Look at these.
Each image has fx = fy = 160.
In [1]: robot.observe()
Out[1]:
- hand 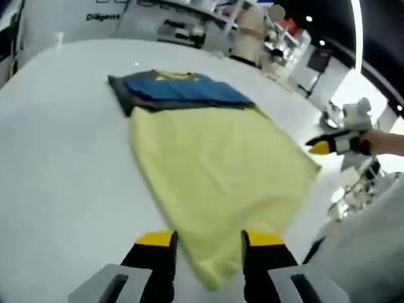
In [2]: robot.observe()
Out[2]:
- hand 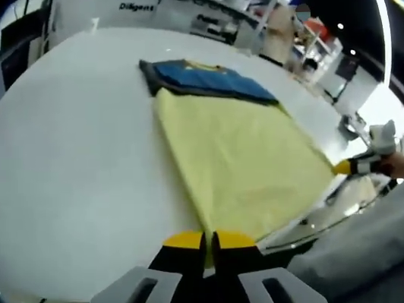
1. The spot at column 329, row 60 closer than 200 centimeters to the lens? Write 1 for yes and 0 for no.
0
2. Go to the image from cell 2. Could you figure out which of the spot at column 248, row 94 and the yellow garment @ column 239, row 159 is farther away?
spot at column 248, row 94
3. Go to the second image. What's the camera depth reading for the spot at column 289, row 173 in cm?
23
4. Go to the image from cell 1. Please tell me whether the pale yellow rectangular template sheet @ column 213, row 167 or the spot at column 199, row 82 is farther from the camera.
spot at column 199, row 82
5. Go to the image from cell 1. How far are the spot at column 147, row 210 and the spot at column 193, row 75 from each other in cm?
42
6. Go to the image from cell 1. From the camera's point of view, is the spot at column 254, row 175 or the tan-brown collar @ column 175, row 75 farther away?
tan-brown collar @ column 175, row 75
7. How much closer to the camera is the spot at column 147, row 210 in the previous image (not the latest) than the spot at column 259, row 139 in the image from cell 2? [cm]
12
